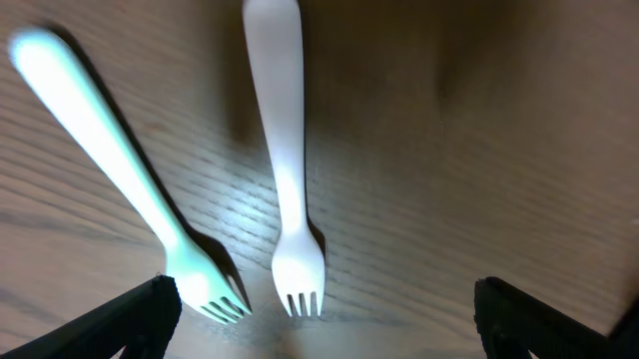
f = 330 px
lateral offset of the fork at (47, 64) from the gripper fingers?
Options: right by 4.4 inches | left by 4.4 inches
left by 4.4 inches
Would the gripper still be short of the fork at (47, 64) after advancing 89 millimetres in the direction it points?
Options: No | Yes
No
